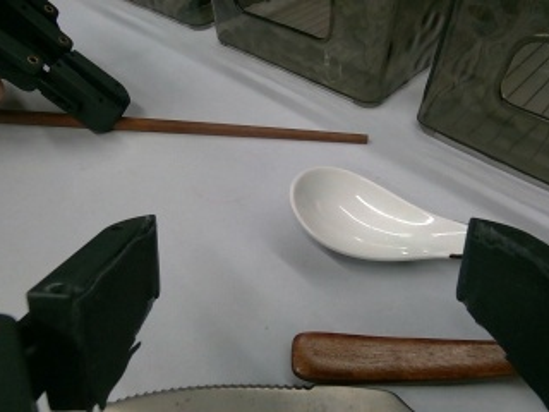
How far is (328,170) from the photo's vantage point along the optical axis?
0.164 m

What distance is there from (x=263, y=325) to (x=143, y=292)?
0.071m

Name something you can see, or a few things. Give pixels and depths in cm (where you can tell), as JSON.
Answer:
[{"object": "wooden handle", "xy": [397, 357], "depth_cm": 12.3}, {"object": "serrated knife", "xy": [251, 400]}, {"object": "white spoon", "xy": [368, 220], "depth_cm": 16.0}]

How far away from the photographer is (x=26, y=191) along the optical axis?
0.642 ft

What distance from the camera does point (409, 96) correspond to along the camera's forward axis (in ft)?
0.752

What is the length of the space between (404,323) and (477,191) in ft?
0.264

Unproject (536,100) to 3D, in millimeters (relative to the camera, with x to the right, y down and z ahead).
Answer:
(153, -62, 218)

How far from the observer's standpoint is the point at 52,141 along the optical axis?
0.223m

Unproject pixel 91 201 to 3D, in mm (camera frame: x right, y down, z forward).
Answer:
(-93, -2, 187)

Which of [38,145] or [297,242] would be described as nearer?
[297,242]

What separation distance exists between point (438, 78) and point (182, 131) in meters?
0.141

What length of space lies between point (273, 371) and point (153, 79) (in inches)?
8.53

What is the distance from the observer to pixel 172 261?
0.160 meters

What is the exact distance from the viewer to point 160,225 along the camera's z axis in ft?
0.571

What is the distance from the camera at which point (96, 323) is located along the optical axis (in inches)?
2.40

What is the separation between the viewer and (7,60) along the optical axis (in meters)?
0.188

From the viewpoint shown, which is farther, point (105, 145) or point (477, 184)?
point (105, 145)

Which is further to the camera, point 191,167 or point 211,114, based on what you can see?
point 211,114
